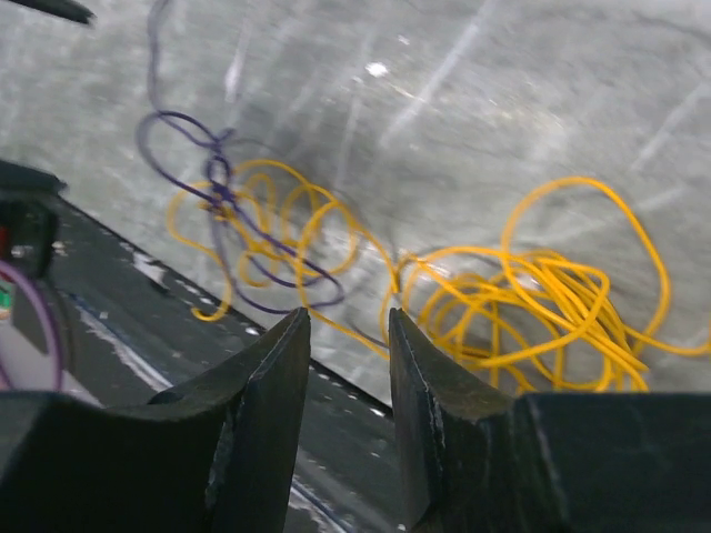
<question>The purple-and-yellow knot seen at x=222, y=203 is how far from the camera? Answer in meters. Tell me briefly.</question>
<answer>About 0.235 meters from the camera.</answer>
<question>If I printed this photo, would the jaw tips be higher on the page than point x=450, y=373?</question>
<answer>Yes.</answer>
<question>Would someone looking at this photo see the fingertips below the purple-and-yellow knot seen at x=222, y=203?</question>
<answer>Yes.</answer>
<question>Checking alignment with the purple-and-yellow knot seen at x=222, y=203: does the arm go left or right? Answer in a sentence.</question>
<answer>That's left.</answer>
